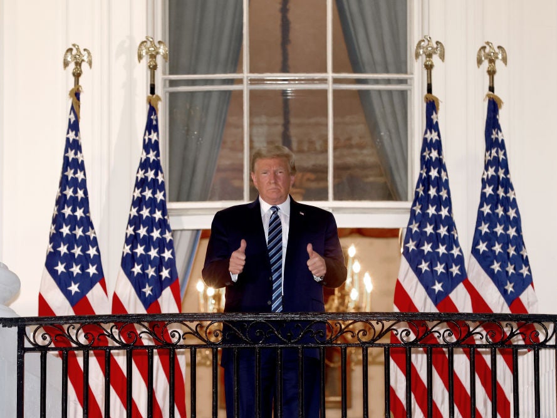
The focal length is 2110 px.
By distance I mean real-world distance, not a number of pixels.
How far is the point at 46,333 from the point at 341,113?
225 inches

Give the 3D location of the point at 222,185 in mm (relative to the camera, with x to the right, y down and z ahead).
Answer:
(-423, -181, 16033)

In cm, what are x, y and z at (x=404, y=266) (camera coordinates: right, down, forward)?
(86, 39, 1449)

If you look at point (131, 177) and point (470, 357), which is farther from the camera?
point (131, 177)

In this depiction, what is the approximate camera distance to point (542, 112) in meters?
15.6

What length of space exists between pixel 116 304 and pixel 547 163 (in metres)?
3.39

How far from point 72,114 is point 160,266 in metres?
1.27

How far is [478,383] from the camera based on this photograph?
14.0 m

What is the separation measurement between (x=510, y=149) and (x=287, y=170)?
381 cm

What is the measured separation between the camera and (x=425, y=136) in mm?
15043

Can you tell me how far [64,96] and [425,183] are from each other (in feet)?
9.46

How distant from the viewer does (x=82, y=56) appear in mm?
15200

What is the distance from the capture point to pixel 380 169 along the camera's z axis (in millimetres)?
16107

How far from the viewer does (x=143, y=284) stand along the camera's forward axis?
14.4m

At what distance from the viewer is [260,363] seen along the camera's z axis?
10844mm

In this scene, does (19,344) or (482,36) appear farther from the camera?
(482,36)

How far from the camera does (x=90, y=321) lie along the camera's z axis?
10.6 m

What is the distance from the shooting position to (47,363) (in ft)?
41.8

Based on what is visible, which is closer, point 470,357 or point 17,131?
point 470,357

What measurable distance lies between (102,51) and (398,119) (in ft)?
7.62

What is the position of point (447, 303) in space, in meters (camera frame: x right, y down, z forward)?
(1.15, 0.64, 14.32)
